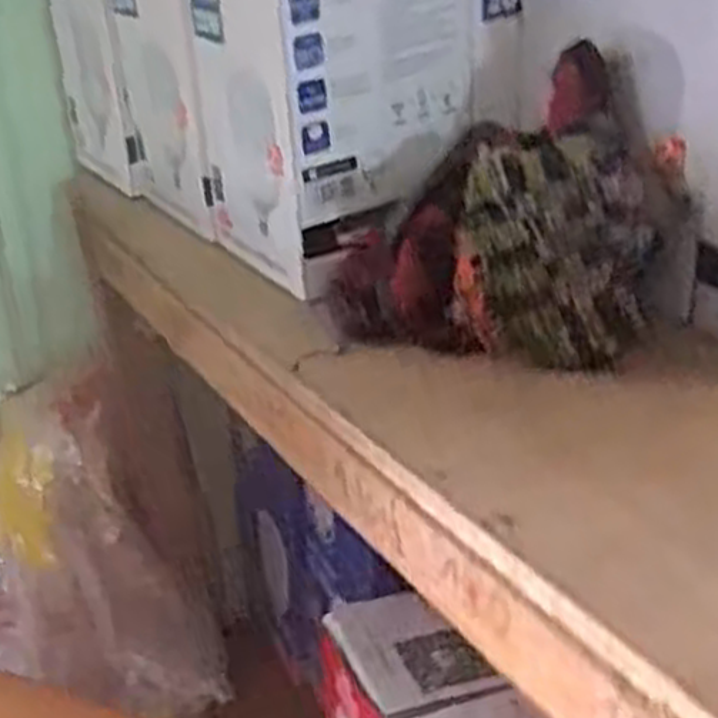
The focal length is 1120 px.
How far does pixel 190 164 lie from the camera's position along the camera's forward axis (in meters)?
0.51

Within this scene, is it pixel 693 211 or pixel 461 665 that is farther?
pixel 461 665

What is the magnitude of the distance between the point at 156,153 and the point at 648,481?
300 mm

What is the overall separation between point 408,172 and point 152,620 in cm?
30.9

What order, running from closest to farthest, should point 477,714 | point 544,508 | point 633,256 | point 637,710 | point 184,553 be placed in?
1. point 637,710
2. point 544,508
3. point 633,256
4. point 477,714
5. point 184,553

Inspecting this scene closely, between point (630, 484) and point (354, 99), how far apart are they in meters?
0.18

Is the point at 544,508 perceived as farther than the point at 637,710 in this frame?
Yes

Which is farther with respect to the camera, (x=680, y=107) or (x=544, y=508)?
(x=680, y=107)

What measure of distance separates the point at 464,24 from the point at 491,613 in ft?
0.78

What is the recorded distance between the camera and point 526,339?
1.259 ft

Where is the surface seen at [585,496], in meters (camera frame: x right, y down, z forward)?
(0.065, 0.040, 0.329)

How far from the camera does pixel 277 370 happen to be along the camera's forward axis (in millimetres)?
412

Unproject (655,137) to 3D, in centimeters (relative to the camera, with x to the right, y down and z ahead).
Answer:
(10.2, -7.6, 40.7)

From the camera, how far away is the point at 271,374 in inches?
16.41

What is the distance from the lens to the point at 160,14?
0.49m

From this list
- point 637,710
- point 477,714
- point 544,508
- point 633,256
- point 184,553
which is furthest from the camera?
point 184,553

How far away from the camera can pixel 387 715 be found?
527mm

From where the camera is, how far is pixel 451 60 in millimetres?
449

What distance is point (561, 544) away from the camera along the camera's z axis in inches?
12.17

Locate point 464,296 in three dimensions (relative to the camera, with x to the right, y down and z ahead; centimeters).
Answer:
(3.5, -2.1, 38.2)

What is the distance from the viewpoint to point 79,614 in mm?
602

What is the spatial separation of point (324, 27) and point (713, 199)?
0.487 ft

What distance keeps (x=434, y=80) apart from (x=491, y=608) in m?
0.22
